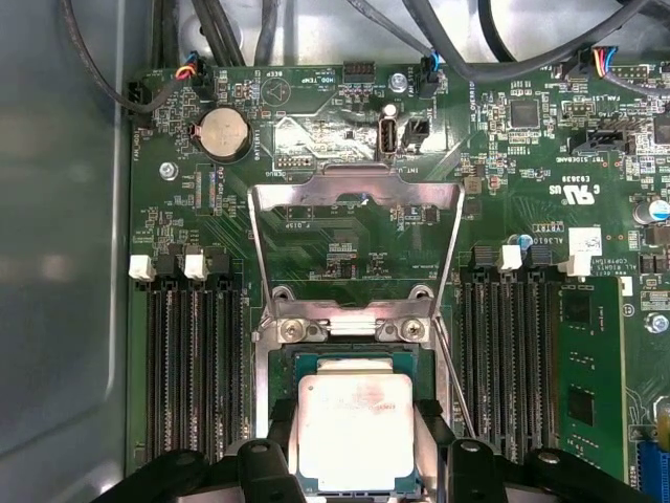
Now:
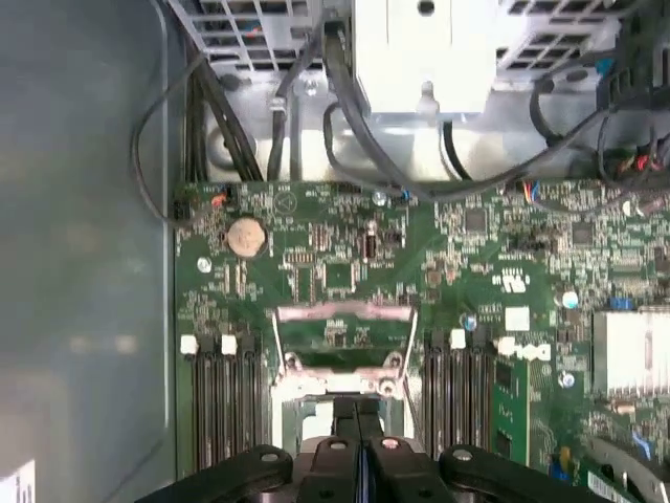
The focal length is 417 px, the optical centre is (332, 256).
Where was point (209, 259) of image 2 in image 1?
[176, 164]
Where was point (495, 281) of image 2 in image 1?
[554, 191]
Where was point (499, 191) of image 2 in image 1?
[555, 75]
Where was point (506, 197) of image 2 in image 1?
[563, 82]
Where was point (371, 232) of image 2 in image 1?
[389, 116]
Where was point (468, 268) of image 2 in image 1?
[517, 174]
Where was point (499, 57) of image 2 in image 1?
out of view
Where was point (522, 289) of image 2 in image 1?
[590, 201]
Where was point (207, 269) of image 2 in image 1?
[173, 177]
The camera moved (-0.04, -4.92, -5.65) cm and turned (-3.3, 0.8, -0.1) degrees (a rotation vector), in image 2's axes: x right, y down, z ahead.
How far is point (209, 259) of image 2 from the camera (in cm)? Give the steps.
Match in image 1: (176, 164)
Lens distortion: small
With the camera's turn undone = (176, 164) rotated by (3.3, -0.8, 0.1) degrees = (167, 138)
Parallax in y = 138 - 259 = -121 px
Pixels from centre = 138 - 256 = -118 px
Depth = (focal length * move down - pixels from centre * move ahead) / parallax = (417 * (-4.92) - (-118) * (-5.65)) / (-121) = (-2051.64 - 666.7) / (-121) = -2718.34 / (-121) = 22.5 cm
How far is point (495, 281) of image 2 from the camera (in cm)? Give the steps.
Match in image 1: (554, 191)
Lens distortion: small
With the camera's turn undone = (554, 191) rotated by (3.3, -0.8, 0.1) degrees = (549, 167)
Parallax in y = 167 - 281 = -114 px
Pixels from centre = 167 - 256 = -89 px
Depth = (focal length * move down - pixels from centre * move ahead) / parallax = (417 * (-4.92) - (-89) * (-5.65)) / (-114) = (-2051.64 - 502.85) / (-114) = -2554.49 / (-114) = 22.4 cm
